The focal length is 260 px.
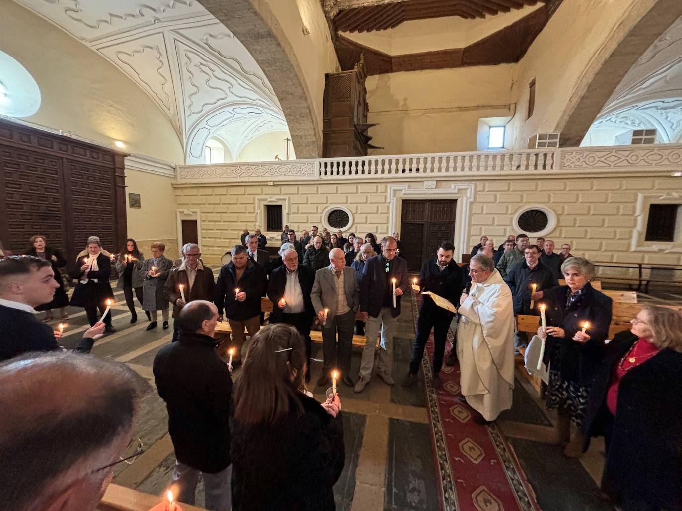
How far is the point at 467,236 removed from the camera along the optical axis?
988cm

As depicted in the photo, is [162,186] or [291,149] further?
[291,149]

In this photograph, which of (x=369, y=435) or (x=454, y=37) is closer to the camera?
(x=369, y=435)

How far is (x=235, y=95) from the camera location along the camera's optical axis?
12758 mm

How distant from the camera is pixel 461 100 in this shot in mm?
13992

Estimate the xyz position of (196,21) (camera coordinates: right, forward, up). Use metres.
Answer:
(-5.07, 9.24, 8.22)

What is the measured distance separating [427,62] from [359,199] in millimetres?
9424

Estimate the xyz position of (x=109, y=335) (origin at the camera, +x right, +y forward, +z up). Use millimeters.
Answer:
(-3947, 4500, -1362)

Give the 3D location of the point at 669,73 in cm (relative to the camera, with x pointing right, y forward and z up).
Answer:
(1299, 1045, 721)

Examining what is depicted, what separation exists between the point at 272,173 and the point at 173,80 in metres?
5.83

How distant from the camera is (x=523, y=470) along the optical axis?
7.01 feet

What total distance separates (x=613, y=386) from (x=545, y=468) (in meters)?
0.92

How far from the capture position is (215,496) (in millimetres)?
1574

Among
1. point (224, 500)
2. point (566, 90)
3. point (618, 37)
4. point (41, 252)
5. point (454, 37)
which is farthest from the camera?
point (454, 37)

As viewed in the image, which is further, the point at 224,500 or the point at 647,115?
the point at 647,115

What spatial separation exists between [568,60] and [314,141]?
9.24 m

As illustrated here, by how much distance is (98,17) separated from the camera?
8.70 metres

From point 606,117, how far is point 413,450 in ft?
68.0

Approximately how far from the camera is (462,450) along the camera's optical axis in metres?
2.33

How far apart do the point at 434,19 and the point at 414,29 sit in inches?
39.4

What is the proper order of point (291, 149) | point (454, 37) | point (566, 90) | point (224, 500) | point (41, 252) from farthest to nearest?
point (291, 149) → point (454, 37) → point (566, 90) → point (41, 252) → point (224, 500)

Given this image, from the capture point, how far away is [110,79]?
9.92 metres

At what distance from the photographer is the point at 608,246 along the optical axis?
884cm
